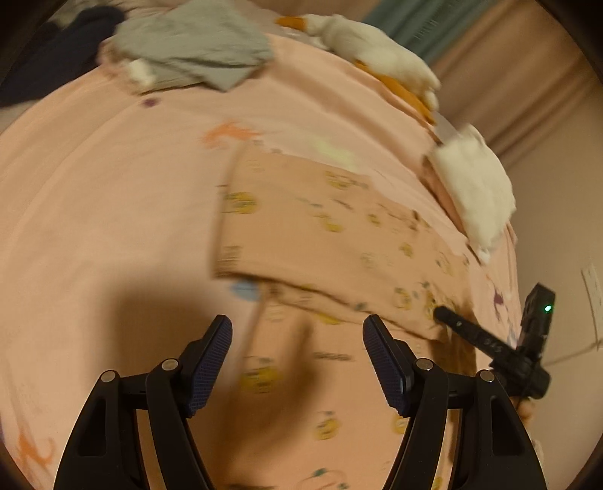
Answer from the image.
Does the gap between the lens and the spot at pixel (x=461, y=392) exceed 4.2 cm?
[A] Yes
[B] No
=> A
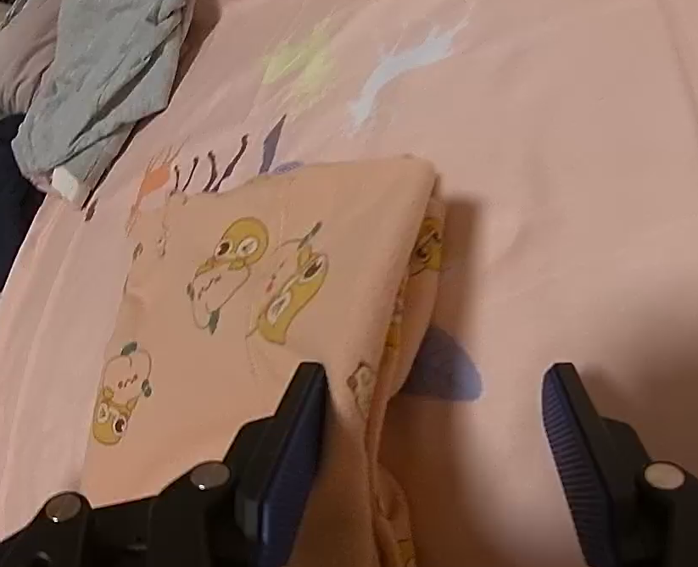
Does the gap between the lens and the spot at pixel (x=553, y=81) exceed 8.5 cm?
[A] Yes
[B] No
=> A
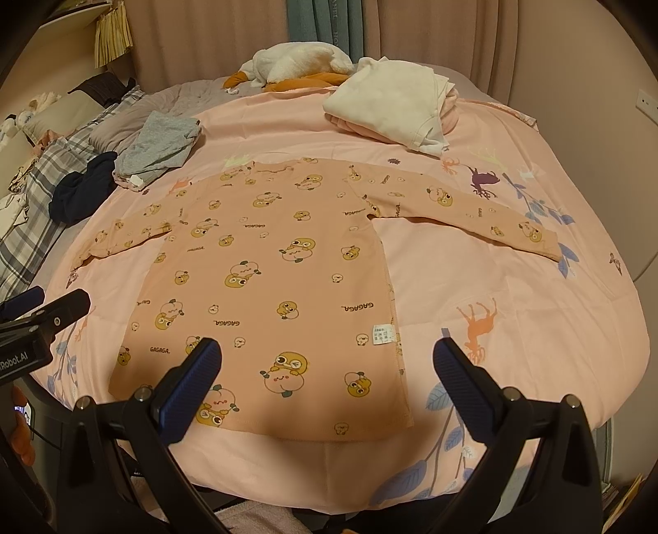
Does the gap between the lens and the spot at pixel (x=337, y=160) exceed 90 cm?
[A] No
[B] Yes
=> A
